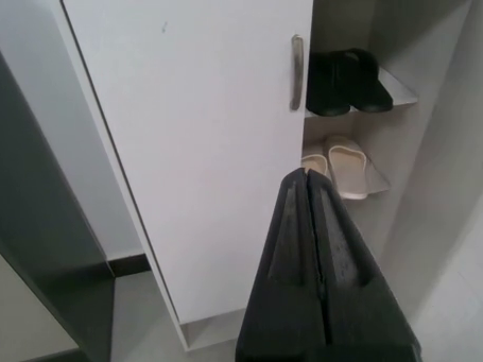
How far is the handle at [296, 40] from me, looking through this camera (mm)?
384 mm
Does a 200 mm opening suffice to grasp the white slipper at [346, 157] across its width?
Yes
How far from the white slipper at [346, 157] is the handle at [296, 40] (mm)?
425 mm
